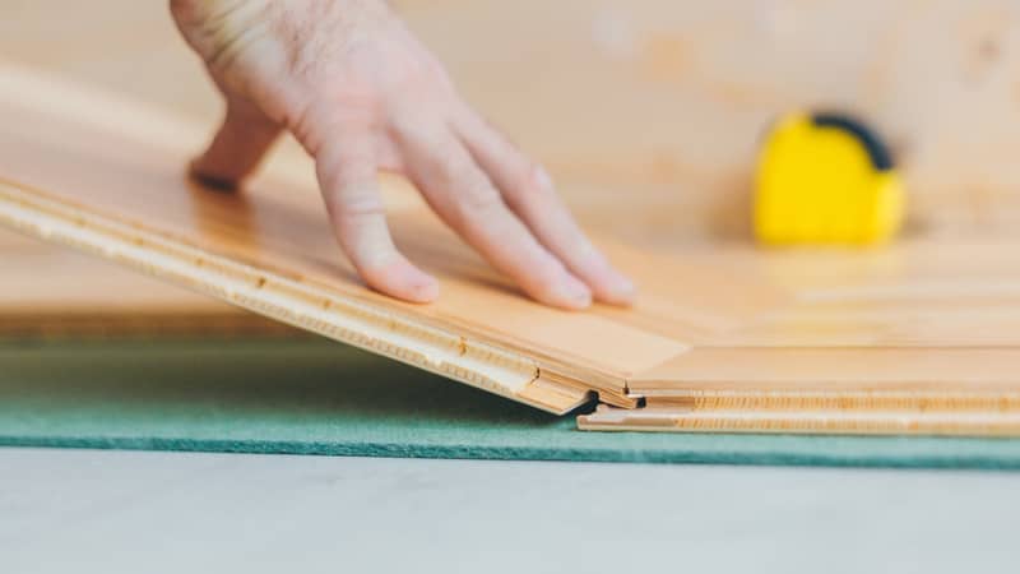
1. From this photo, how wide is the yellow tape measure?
7.0 centimeters
